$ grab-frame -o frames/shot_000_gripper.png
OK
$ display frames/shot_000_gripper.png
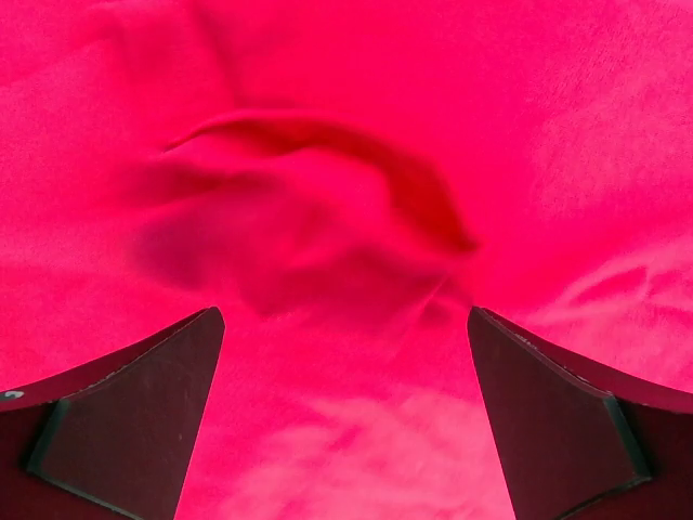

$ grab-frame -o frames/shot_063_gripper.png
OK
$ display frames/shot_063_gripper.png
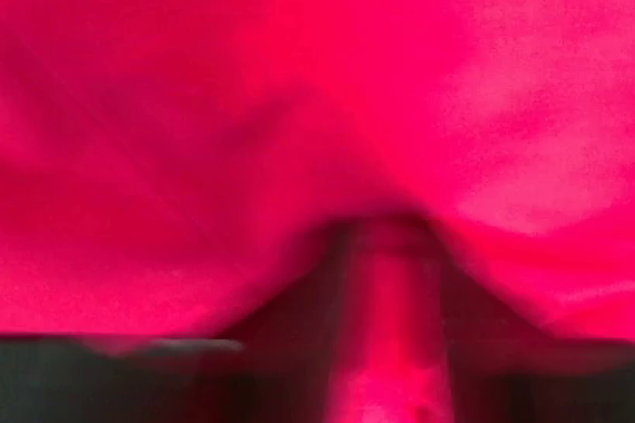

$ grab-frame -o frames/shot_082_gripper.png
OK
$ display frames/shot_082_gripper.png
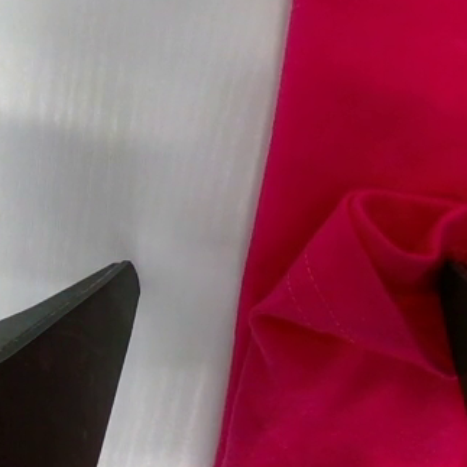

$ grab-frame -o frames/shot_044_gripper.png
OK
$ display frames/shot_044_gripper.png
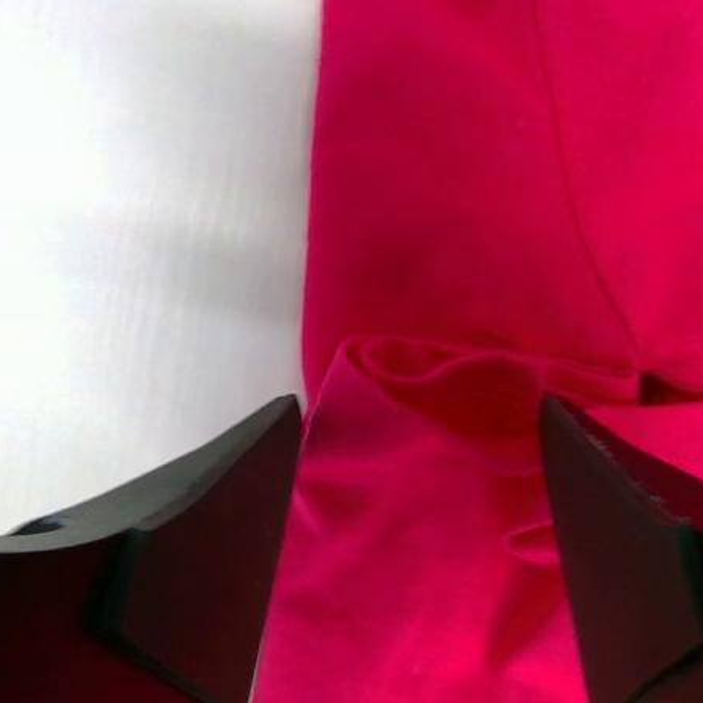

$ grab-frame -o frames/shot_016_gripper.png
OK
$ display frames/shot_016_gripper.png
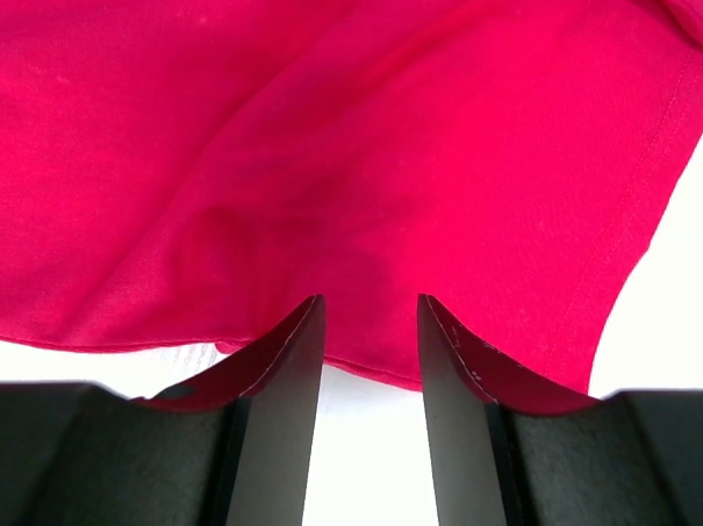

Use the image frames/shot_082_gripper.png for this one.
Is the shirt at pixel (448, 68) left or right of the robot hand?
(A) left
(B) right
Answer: B
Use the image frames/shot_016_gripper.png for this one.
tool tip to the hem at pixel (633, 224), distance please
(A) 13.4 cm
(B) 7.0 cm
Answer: A
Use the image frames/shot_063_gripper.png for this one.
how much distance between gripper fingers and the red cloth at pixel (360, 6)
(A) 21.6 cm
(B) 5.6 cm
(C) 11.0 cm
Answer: B
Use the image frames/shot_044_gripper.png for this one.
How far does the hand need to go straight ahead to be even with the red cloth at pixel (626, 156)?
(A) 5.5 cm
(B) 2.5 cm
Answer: A
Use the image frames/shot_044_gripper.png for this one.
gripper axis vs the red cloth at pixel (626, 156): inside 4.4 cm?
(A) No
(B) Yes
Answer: A
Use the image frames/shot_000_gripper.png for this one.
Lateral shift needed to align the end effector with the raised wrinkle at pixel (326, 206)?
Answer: 0.7 cm left.
